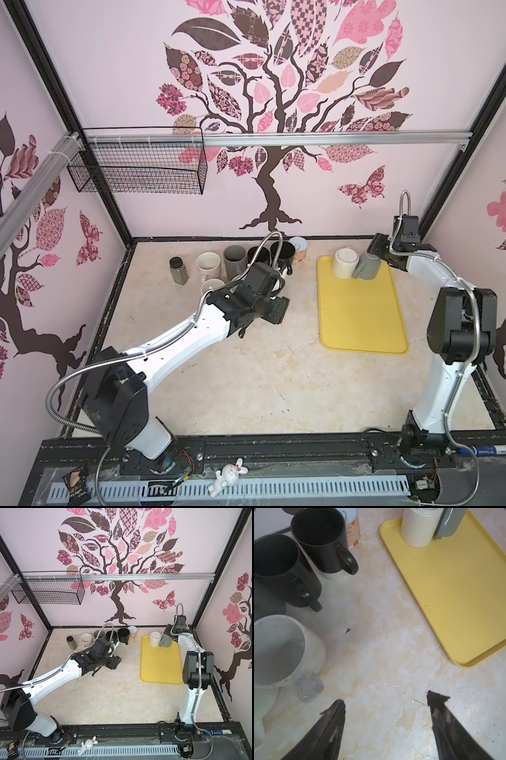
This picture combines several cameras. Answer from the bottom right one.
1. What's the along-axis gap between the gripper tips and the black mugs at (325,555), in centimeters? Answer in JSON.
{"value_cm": 20.9}
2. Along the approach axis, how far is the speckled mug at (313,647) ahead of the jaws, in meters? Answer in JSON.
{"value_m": 0.113}
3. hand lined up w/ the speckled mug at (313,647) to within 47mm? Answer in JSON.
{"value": false}
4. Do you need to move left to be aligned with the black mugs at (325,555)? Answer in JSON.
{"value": true}
